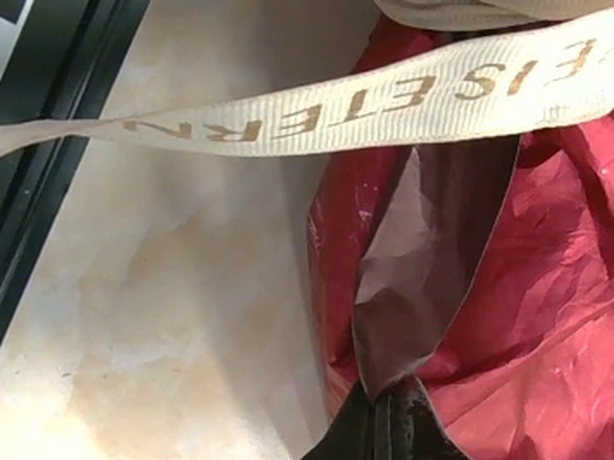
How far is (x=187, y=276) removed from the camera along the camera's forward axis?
172 millimetres

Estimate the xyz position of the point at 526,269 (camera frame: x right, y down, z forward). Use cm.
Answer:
(4.1, 0.7, 13.4)

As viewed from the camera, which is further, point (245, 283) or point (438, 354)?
point (245, 283)

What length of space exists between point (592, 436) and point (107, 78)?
0.132m

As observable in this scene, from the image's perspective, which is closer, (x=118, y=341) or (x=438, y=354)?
(x=438, y=354)

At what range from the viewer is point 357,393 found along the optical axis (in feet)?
0.432

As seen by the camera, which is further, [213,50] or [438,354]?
[213,50]

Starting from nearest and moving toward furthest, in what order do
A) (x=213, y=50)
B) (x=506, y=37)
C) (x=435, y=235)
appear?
(x=506, y=37)
(x=435, y=235)
(x=213, y=50)

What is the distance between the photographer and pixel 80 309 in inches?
6.39

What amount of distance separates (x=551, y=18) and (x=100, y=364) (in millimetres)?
117

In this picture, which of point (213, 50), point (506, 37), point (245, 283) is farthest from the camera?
point (245, 283)

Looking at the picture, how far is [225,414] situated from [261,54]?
8.9 centimetres

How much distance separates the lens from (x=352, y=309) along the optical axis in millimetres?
135

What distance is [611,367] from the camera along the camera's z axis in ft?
0.539

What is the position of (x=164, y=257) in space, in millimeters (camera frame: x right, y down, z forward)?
(-31, 6, 168)

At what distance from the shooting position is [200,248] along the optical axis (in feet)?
0.566

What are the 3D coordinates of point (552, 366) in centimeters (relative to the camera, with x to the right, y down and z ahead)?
(5.2, 2.9, 15.2)

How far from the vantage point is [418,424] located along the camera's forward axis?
112 millimetres

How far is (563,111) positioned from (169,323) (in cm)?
10.0

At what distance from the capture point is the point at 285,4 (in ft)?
0.541

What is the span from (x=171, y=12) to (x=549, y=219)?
8.3 cm

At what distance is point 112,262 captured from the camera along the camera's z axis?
16.3 centimetres

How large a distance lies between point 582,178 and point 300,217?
2.92 inches
